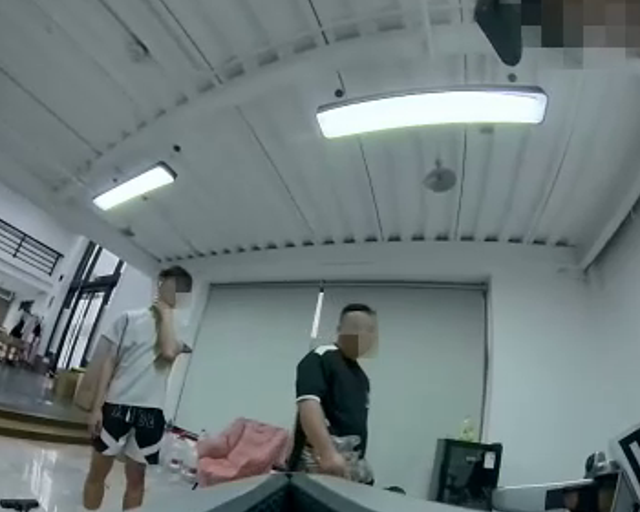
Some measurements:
Operator: Guess how far the surface at (220, 205) is from the lens. Use feet.
Robot: Somewhere near 9.4 feet.
Operator: Length of the straight line joining the surface at (313, 445) and the surface at (328, 437), in feet?
Robot: I get 0.2 feet.
Operator: Could you figure out which of the surface at (202, 158) and the surface at (328, 437) is farther away?
Robot: That would be the surface at (202, 158).
Operator: How far is the surface at (202, 158) from the surface at (220, 205), in feet?
Robot: The distance is about 2.1 feet.
Operator: how much further back is the surface at (68, 176) compared to the surface at (313, 445)
Use feet.
Robot: I'd say 5.0 feet.
Operator: If you stretched a string from the surface at (518, 251) straight to the surface at (68, 176), how long would it be, in feet?
Robot: My estimate is 15.3 feet.
